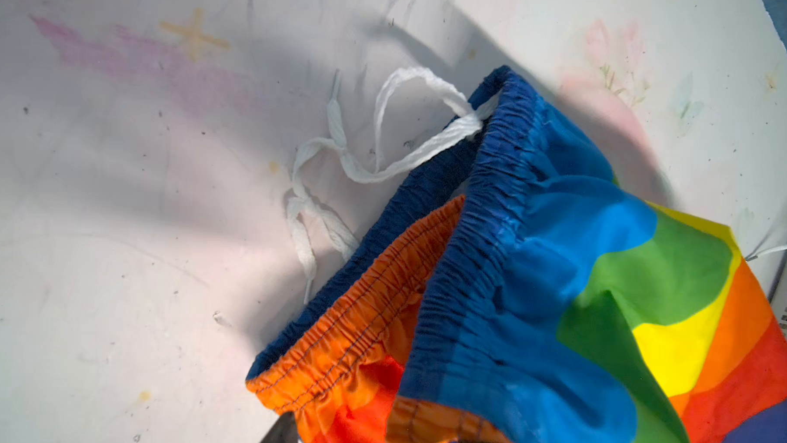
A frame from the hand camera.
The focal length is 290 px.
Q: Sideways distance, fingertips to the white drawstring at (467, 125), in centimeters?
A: 4.3 cm to the right
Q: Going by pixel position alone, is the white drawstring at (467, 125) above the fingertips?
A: Yes
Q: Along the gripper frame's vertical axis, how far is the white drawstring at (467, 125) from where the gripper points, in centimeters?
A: 7.6 cm up
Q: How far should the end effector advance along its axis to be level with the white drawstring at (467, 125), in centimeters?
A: About 8.1 cm
